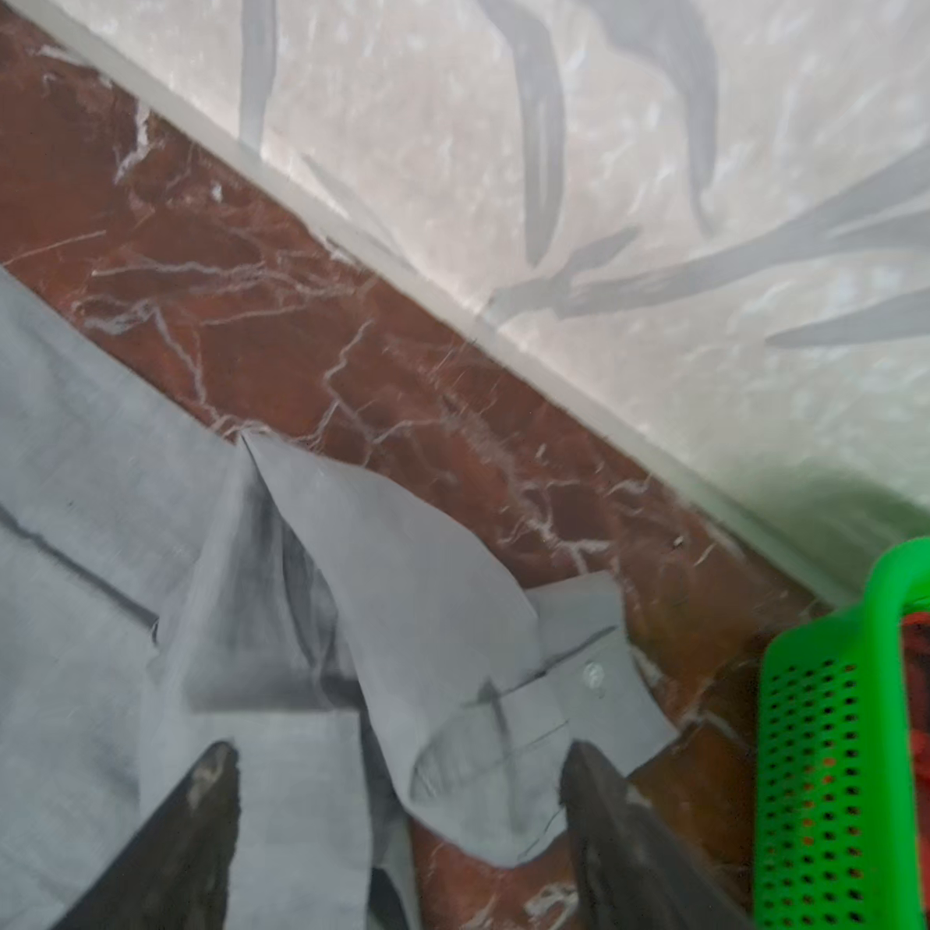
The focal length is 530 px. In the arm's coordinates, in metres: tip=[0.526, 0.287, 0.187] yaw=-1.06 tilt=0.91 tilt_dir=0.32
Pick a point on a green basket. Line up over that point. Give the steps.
Green basket: at (838, 857)
Where the gripper would land: (301, 738)
Gap right in the picture: about 0.224 m
Gap up in the picture: about -0.044 m
Picture right, in the arm's axes = (cos(yaw), sin(yaw)) = (cos(-1.06), sin(-1.06)) = (0.489, -0.872)
Picture up, in the arm's axes = (-sin(yaw), cos(yaw)) = (0.872, 0.489)
Move = gap right * picture right + gap up * picture up = 0.224 * (0.489, -0.872) + (-0.044) * (0.872, 0.489) = (0.071, -0.217) m
Target = tip + move = (0.526, 0.287) + (0.071, -0.217) = (0.597, 0.070) m
Distance to move = sqrt(0.071^2 + (-0.217)^2) = 0.228 m
Already lined up (within 0.02 m)? 0.228 >= 0.02, so no
